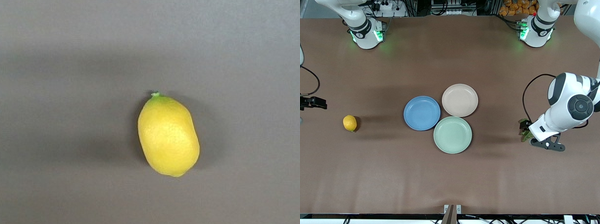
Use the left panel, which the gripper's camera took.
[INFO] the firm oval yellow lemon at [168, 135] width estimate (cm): 6.1
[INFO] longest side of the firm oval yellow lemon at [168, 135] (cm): 9.5
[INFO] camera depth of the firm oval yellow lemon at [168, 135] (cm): 38.4
